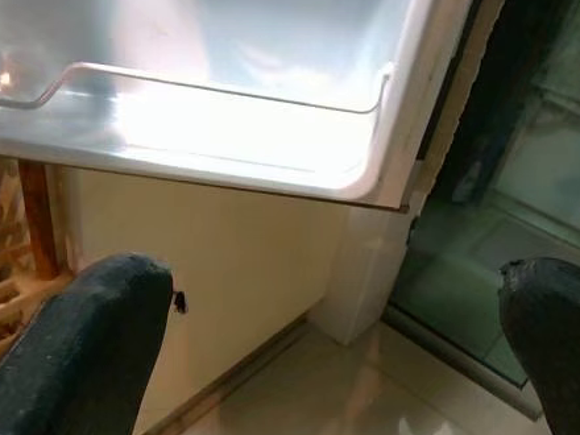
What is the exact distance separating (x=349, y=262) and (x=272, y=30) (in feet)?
2.32

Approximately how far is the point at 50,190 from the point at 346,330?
0.71 m

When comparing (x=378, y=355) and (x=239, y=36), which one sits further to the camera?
(x=378, y=355)

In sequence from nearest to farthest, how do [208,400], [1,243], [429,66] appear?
[429,66], [1,243], [208,400]

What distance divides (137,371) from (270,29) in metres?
0.27

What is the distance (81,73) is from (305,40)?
0.14 m

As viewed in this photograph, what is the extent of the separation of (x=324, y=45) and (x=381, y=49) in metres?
0.04

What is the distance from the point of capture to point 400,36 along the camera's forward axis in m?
0.28

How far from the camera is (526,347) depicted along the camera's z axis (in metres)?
0.09

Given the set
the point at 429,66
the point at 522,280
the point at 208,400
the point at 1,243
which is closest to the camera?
the point at 522,280

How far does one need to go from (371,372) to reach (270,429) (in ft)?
0.77

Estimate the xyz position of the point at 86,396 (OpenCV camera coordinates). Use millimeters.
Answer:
(-25, 22, 64)

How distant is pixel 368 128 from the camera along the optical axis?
1.059 feet

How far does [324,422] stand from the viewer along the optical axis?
93.8 centimetres

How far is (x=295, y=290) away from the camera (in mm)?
925

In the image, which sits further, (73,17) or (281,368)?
(281,368)

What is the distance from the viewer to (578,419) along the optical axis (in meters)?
0.08

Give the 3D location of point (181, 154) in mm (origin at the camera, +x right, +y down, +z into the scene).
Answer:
(-63, -36, 309)

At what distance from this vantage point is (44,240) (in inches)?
20.52

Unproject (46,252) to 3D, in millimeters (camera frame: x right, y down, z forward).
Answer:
(-244, 35, 530)

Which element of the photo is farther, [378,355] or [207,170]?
[378,355]

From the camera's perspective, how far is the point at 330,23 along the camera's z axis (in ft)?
1.03

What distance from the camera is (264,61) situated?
32.6 cm
